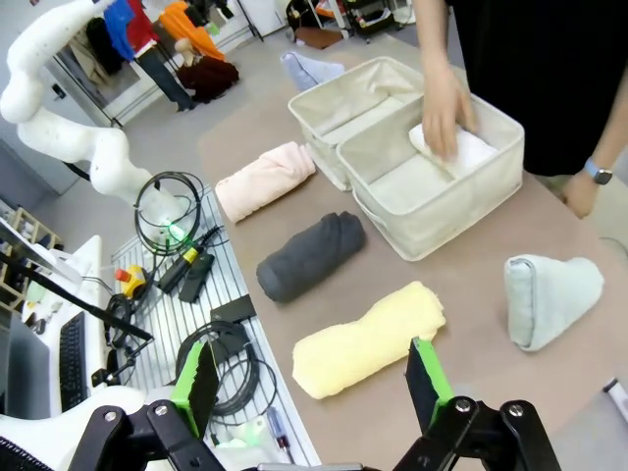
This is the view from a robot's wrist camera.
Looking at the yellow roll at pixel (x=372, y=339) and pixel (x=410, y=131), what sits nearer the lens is the yellow roll at pixel (x=372, y=339).
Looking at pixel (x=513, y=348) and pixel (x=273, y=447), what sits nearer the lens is pixel (x=513, y=348).
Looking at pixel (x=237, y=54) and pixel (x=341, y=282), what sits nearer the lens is pixel (x=341, y=282).
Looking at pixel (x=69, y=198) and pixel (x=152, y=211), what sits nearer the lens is pixel (x=152, y=211).
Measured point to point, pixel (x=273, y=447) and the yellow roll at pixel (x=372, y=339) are 35.6 centimetres apart.
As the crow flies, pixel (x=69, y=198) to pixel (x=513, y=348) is 464.9 centimetres.
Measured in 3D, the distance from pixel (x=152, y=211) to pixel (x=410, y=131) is 76.5 centimetres.
